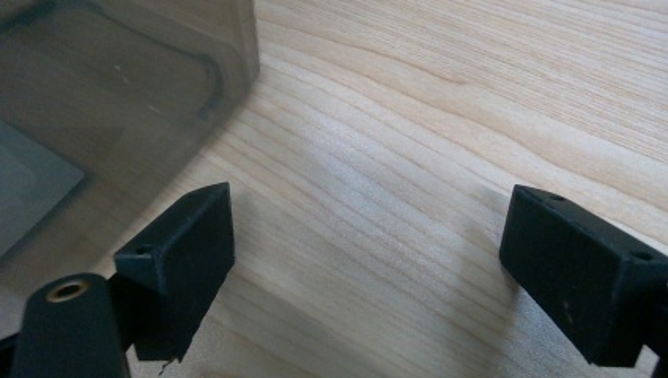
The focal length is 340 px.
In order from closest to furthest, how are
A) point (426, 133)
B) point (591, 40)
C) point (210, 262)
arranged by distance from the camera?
point (210, 262) → point (426, 133) → point (591, 40)

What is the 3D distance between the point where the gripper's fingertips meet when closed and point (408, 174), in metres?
0.020

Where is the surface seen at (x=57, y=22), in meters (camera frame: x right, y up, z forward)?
(-0.122, 0.074, 0.151)

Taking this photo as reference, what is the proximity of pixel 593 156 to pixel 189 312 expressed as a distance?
0.133m

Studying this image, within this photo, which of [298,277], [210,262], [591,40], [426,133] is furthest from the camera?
[591,40]

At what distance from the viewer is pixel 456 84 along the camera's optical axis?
13.3cm

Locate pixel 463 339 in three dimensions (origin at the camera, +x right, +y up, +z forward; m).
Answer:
(0.035, -0.040, 0.091)

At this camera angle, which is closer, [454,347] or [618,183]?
[454,347]

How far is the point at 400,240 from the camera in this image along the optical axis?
104mm

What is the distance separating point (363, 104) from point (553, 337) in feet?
0.308

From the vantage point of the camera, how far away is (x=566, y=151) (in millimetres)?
118

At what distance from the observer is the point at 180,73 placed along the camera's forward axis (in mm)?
136

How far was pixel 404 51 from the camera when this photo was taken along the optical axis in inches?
5.59

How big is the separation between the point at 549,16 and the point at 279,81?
124 mm

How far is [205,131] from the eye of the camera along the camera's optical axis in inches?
4.82

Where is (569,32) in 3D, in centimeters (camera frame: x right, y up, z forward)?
(10.2, 6.8, 14.7)

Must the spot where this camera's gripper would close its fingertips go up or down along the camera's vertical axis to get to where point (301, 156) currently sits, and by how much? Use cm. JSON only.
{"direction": "up", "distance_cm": 1.8}

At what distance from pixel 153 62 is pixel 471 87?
12.8cm

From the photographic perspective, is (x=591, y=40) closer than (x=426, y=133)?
No

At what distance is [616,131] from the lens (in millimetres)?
122

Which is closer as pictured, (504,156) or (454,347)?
(454,347)

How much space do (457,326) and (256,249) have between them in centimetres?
6.1

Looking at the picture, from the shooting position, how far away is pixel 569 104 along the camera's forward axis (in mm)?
128

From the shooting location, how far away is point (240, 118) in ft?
0.413

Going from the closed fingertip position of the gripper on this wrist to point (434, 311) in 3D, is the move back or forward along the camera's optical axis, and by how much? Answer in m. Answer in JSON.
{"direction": "back", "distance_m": 0.018}

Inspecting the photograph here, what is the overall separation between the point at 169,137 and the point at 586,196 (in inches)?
5.61

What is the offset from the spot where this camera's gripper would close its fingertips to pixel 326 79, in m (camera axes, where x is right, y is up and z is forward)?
(-0.011, 0.050, 0.022)
